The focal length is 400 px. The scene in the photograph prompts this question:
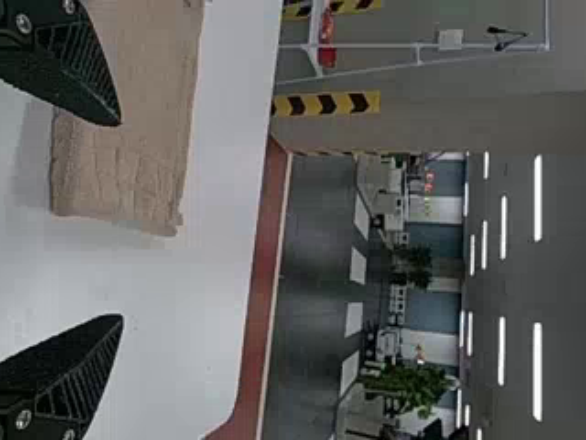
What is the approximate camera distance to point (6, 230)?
0.812 ft

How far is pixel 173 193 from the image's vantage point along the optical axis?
0.405 m

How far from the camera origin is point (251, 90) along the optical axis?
1.979 feet

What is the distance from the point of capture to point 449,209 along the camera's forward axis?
36.573 ft

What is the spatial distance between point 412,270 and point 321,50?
37.502 feet

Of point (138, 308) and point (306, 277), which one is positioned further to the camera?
point (306, 277)

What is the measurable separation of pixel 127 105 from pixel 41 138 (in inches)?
3.35

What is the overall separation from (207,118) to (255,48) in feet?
0.615

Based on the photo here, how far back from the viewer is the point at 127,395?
36.6cm

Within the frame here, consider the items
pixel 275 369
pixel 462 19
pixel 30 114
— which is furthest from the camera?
pixel 275 369

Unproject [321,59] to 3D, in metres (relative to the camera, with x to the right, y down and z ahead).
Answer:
(0.159, -0.910, 2.255)

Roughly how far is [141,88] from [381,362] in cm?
952.5

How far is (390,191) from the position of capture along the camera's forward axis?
8407mm

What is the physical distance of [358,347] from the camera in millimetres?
7923

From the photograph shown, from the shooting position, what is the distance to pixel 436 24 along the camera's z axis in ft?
7.407

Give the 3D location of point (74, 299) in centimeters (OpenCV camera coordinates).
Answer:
(-17.1, 6.2, 30.2)

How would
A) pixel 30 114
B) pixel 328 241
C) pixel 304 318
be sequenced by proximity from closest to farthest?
pixel 30 114 < pixel 304 318 < pixel 328 241

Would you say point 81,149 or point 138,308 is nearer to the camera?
point 81,149

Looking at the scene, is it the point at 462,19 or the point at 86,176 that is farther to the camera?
the point at 462,19

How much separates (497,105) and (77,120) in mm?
2326

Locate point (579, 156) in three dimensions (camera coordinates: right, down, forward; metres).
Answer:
(3.179, -0.703, 4.510)

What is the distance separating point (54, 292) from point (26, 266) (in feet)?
0.103

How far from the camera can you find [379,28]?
7.730ft
